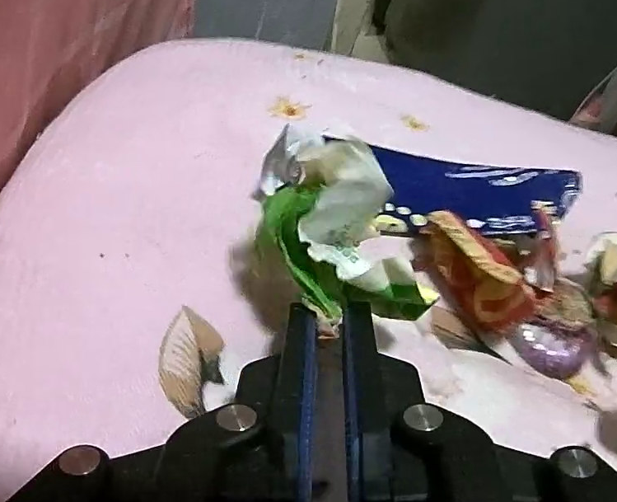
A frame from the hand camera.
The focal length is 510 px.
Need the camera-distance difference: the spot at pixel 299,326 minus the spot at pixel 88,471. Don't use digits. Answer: Four centimetres.
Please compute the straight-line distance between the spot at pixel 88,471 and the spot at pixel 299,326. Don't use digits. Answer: Six centimetres.
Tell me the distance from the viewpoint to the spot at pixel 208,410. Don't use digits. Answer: Twelve centimetres.
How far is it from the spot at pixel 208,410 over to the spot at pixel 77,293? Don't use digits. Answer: Five centimetres.
